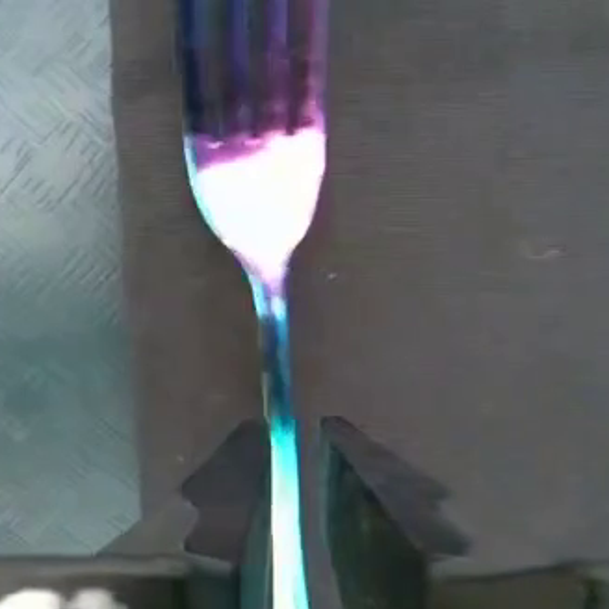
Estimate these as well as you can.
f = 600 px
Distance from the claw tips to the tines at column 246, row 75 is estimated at 66 millimetres.
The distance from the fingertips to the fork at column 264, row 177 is 49 millimetres.
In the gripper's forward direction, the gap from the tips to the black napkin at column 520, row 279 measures 25 millimetres.
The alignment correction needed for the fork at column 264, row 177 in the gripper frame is 7 millimetres left and 46 millimetres up.
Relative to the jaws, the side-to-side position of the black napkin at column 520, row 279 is 47 millimetres right.
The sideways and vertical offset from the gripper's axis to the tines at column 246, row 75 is 10 millimetres left and 63 millimetres up.
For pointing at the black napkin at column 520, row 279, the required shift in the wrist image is up.
